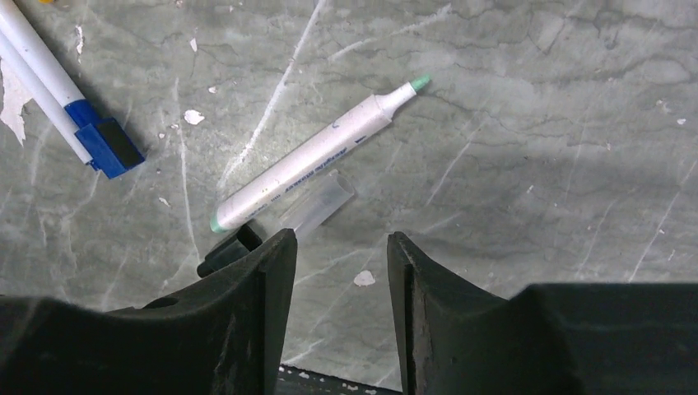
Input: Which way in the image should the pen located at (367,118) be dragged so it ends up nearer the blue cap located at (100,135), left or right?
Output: Left
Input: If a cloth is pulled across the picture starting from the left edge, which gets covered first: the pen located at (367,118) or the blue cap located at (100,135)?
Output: The blue cap
